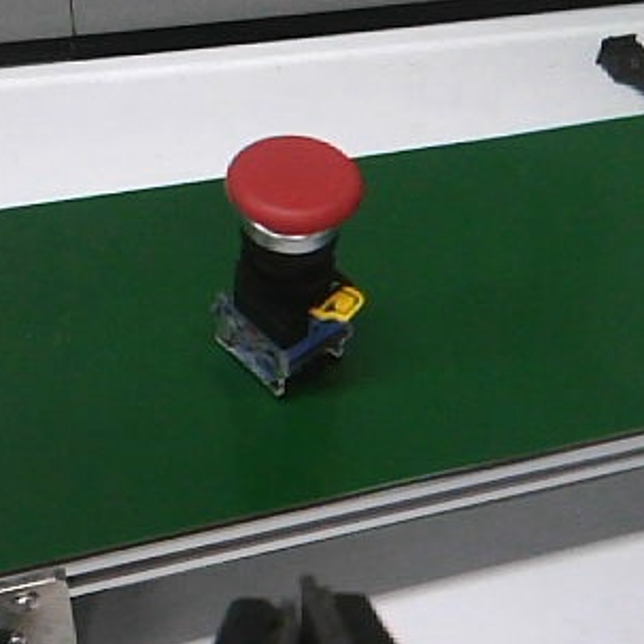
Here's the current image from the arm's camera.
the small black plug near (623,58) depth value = 56.4 centimeters.
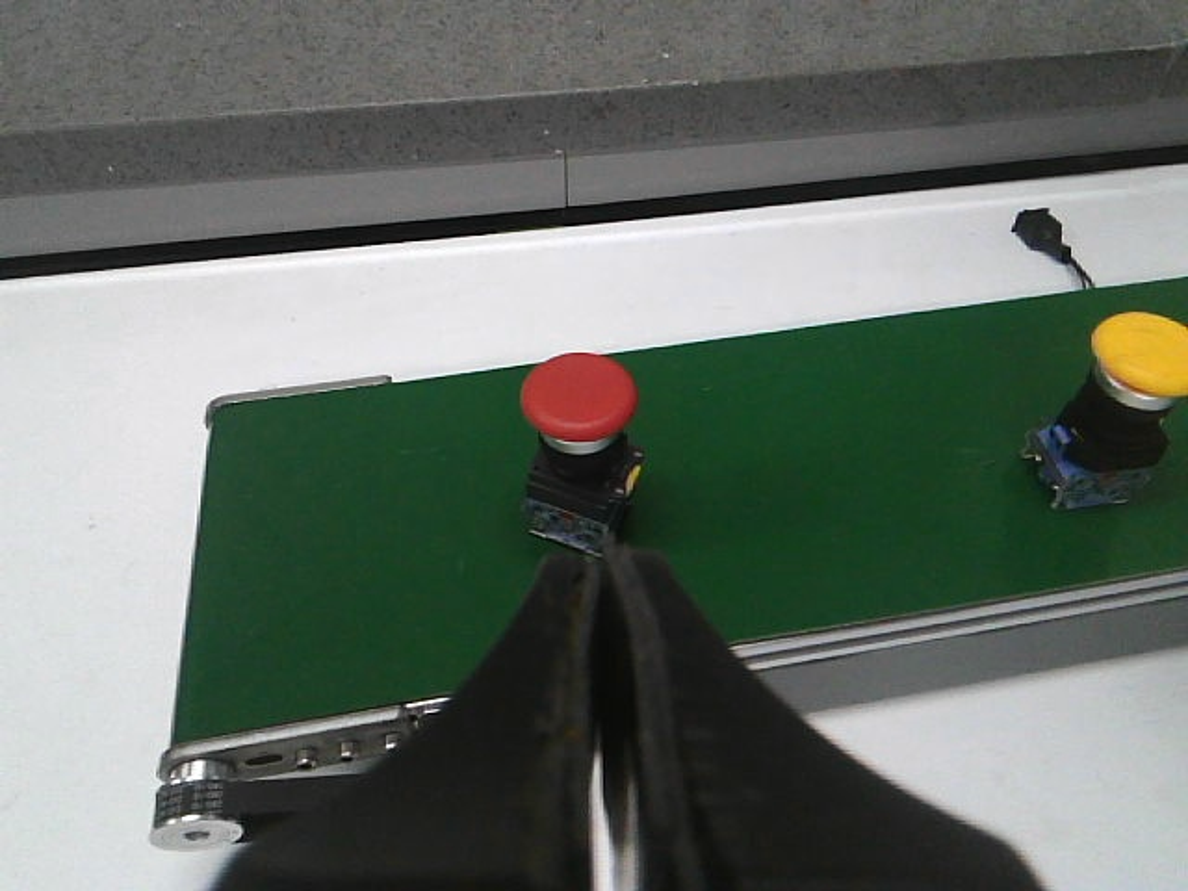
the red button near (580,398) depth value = 29.8 centimeters.
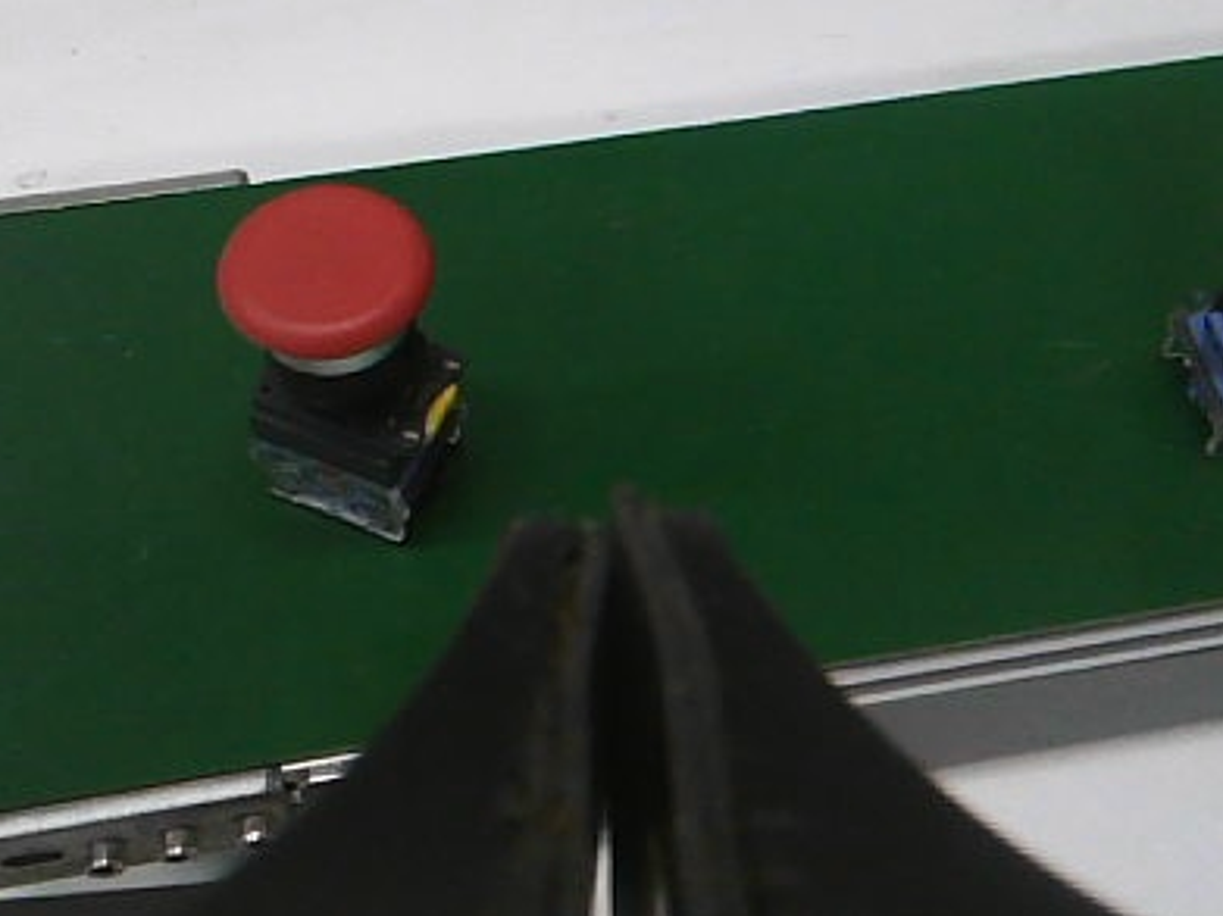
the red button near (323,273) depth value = 27.8 centimeters.
